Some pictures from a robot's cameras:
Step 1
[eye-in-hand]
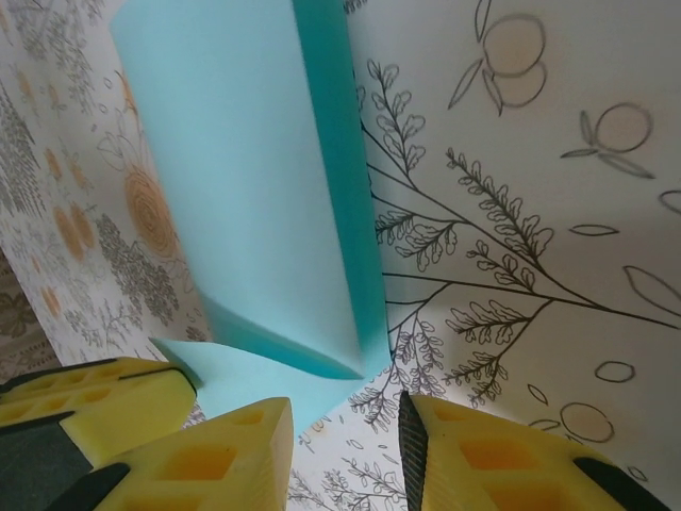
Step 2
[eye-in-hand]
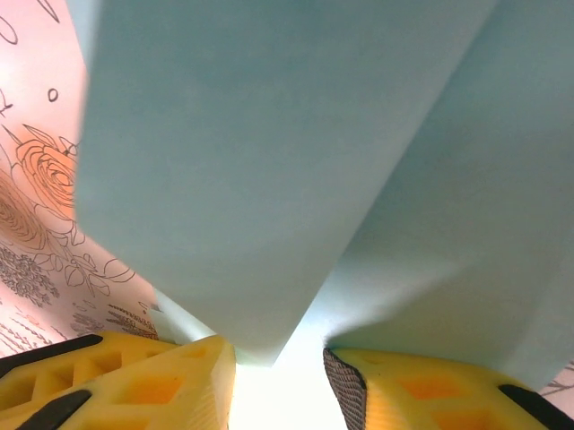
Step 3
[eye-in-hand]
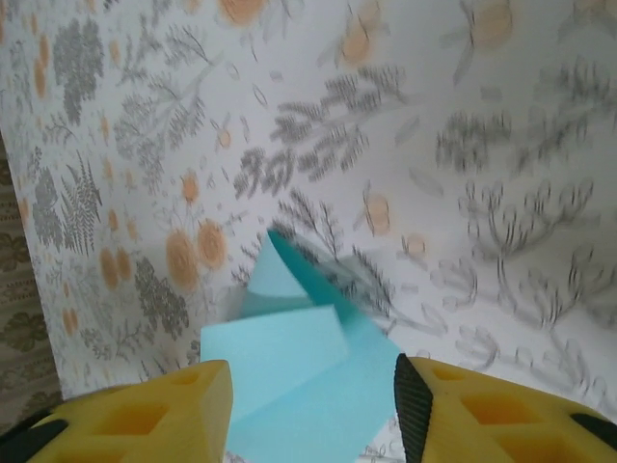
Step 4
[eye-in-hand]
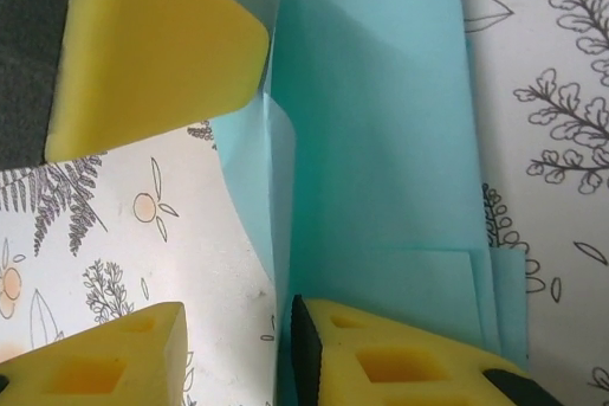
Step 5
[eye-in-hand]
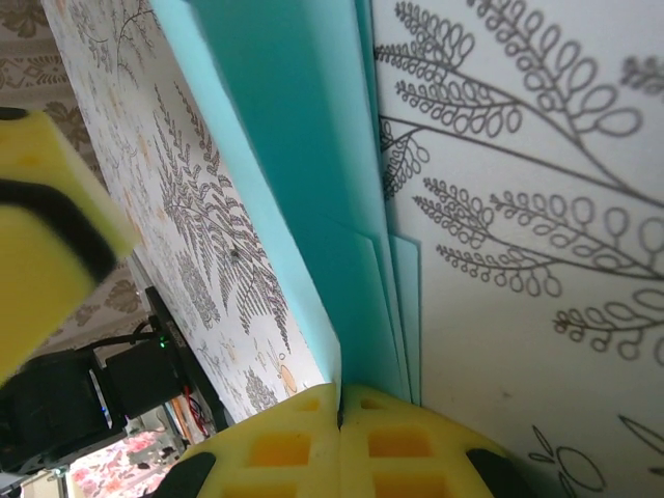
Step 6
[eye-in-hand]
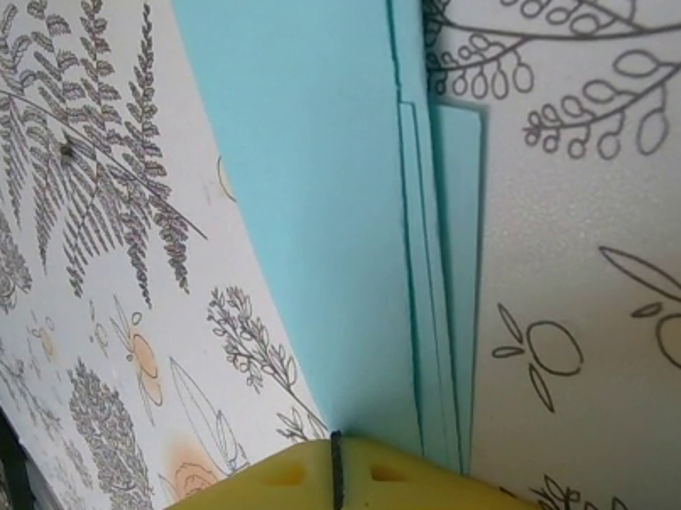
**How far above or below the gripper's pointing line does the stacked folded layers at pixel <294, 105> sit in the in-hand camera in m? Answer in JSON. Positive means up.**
{"up_m": 0.051}

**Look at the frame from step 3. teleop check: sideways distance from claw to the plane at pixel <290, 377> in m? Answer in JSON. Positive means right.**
{"right_m": -0.010}

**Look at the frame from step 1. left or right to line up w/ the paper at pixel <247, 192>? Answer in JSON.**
{"answer": "left"}

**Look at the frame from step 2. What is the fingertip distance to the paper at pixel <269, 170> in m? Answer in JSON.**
{"answer_m": 0.054}

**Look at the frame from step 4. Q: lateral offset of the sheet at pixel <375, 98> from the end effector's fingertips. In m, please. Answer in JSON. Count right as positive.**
{"right_m": 0.027}

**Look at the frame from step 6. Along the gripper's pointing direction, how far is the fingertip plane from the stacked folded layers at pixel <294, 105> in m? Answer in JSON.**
{"answer_m": 0.008}

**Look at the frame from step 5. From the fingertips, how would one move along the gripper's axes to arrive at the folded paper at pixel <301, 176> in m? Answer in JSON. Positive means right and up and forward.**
{"right_m": -0.007, "up_m": 0.053, "forward_m": 0.002}

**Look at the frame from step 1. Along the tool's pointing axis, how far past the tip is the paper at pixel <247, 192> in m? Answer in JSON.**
{"answer_m": 0.037}

